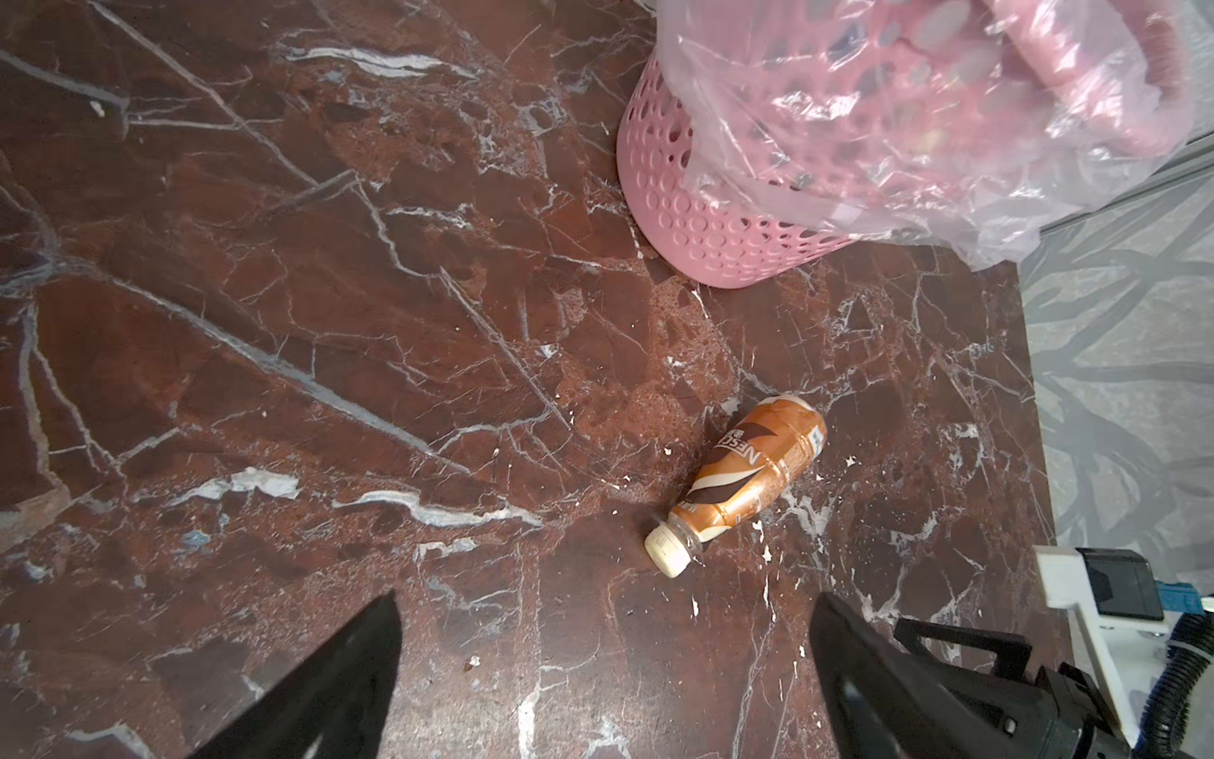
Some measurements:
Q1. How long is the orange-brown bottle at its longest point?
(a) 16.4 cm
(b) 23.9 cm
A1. a

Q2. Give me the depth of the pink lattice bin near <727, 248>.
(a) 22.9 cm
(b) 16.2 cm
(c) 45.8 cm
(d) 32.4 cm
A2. d

